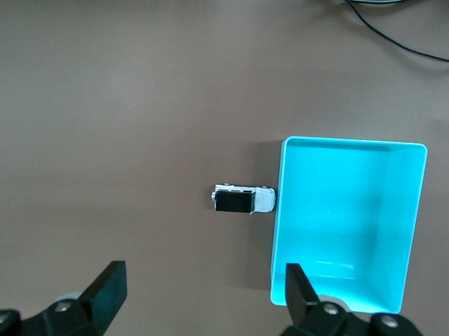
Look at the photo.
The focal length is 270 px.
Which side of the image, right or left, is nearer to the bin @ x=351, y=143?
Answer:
Right.
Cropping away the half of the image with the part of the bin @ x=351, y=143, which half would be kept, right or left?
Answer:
Left.
